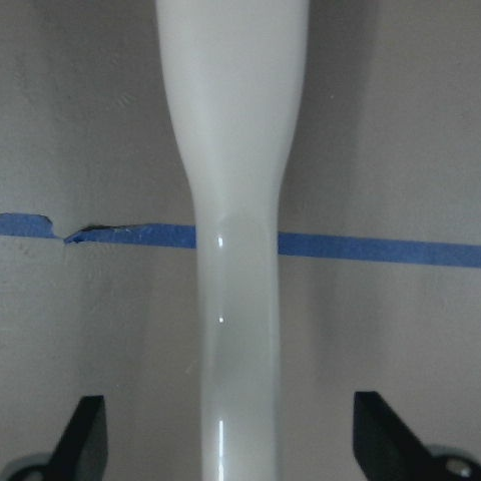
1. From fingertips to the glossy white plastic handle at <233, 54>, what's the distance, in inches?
4.5
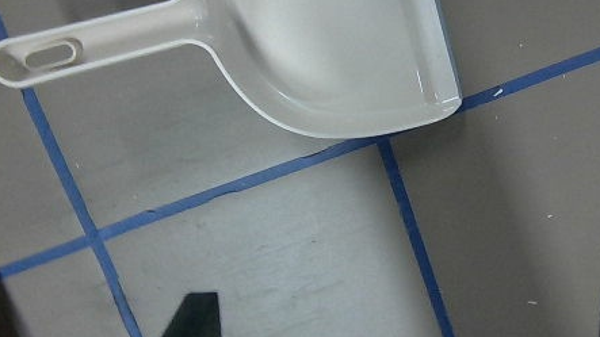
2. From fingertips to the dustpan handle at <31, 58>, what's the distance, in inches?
13.2
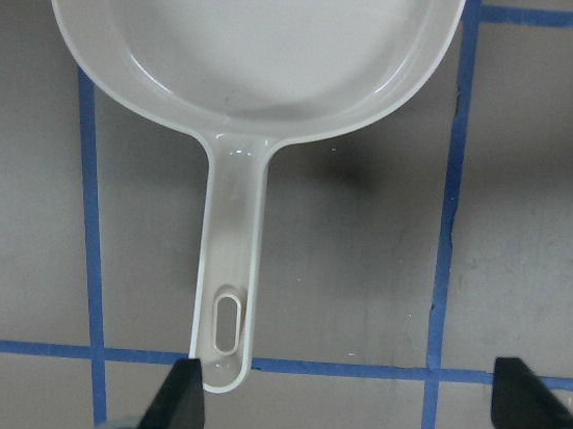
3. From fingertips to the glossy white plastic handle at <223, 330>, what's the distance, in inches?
4.8
